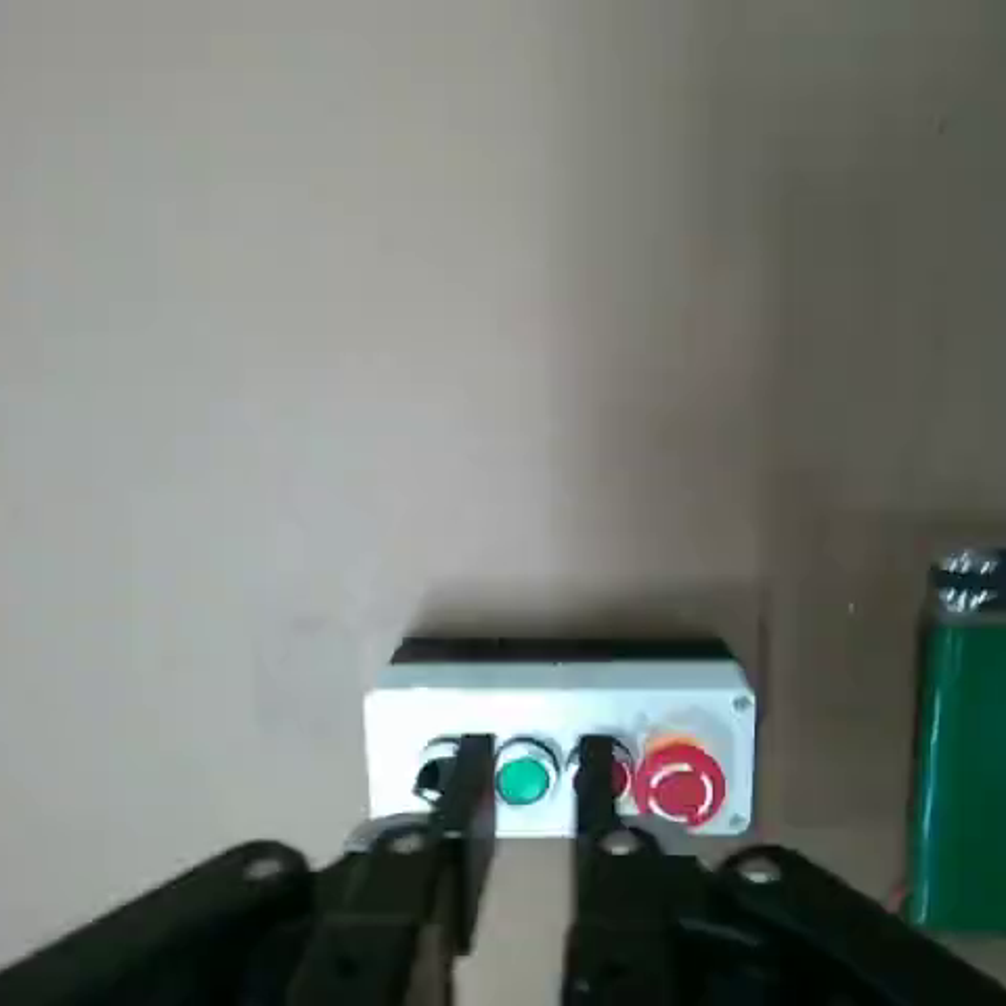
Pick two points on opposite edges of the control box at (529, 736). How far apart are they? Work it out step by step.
True size ~ 17.0 cm
Endpoints: (365, 735), (753, 738)
Size in the image = sqrt((753 - 365)**2 + (738 - 735)**2) = 388 px
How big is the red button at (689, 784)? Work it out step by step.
True size ~ 3.8 cm
Endpoints: (637, 769), (726, 795)
Size in the image = sqrt((726 - 637)**2 + (795 - 769)**2) = 93 px
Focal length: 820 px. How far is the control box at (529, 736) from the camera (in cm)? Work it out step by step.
Depth = focal length * true size / size in the image = 820 * 17.0 / 388 = 35.9 cm
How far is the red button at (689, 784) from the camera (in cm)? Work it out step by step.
Depth = focal length * true size / size in the image = 820 * 3.8 / 93 = 33.5 cm
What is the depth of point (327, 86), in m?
0.362
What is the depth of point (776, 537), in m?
0.406
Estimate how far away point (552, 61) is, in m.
0.360
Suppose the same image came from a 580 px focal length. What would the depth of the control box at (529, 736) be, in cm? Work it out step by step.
Depth = focal length * true size / size in the image = 580 * 17.0 / 388 = 25.4 cm
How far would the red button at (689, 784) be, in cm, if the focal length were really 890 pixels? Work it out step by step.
Depth = focal length * true size / size in the image = 890 * 3.8 / 93 = 36.4 cm
